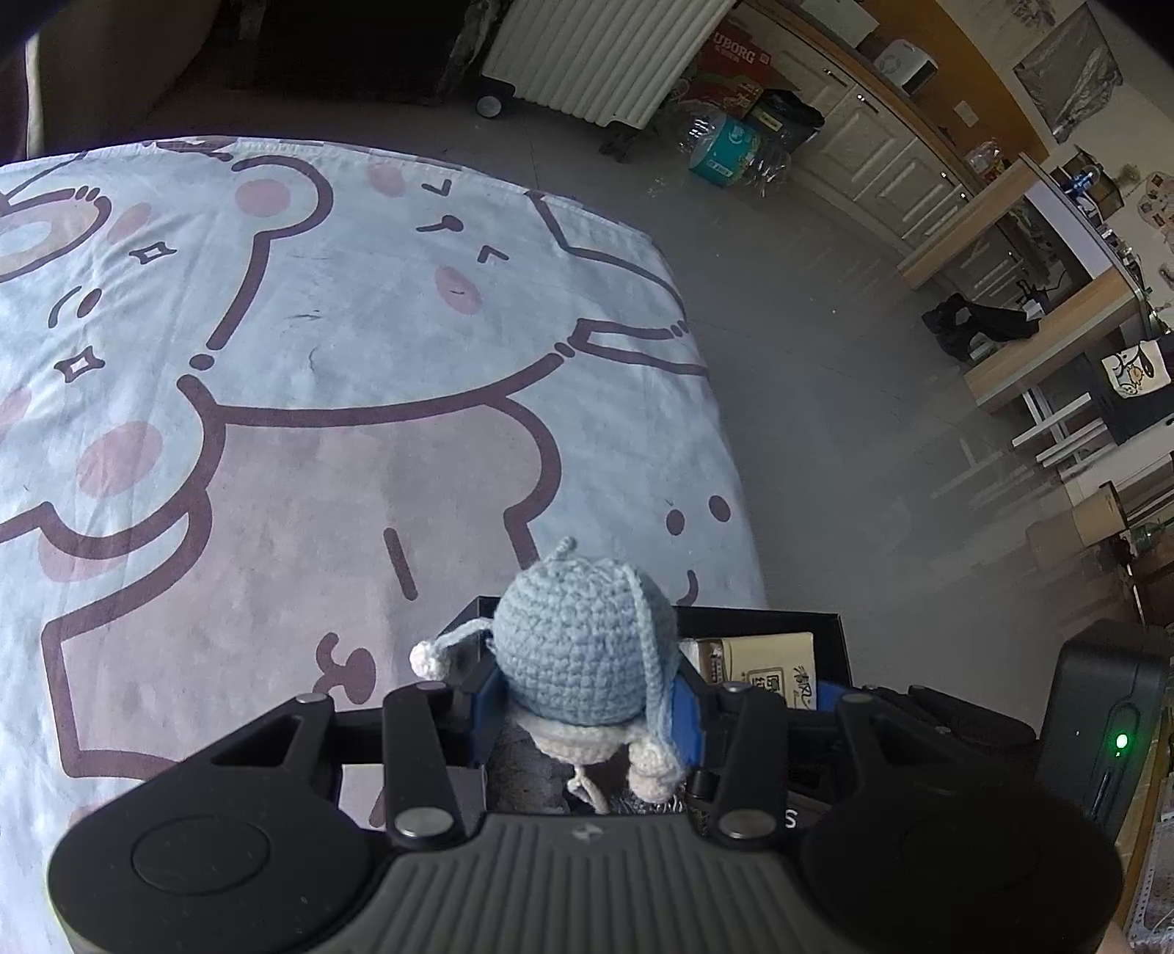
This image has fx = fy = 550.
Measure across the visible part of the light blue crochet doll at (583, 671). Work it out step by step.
True size: about 4.9 cm
Edge pixels: (531, 739), (654, 582)
Apparent size = sqrt((654 - 531)^2 + (739 - 582)^2) = 199 px
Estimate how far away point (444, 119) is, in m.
0.741
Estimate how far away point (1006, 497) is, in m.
1.228
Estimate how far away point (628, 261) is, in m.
0.437
